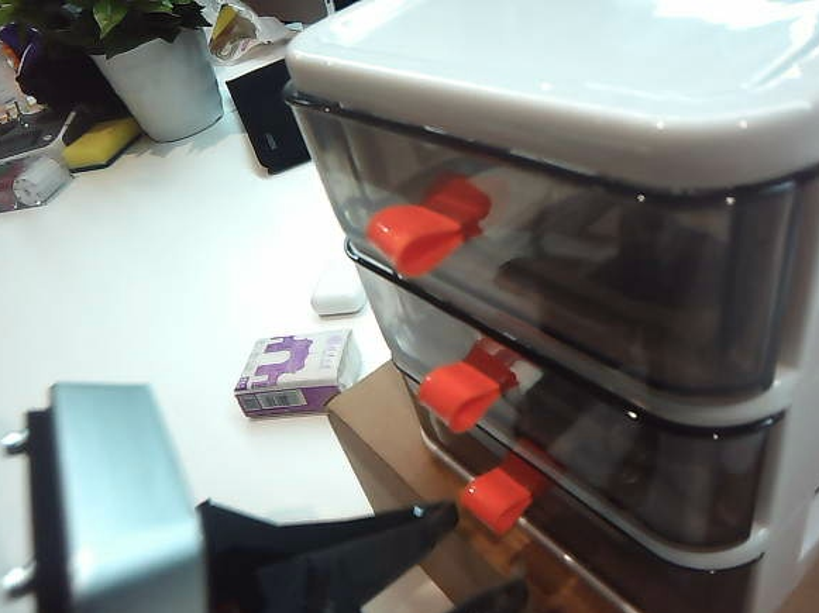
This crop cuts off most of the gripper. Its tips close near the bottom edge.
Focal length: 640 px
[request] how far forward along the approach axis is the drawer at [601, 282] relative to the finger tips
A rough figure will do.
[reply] approx. 4 centimeters
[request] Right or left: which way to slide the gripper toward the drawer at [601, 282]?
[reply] right
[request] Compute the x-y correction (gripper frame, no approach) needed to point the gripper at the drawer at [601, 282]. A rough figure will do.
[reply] right: 5 centimeters, then up: 3 centimeters
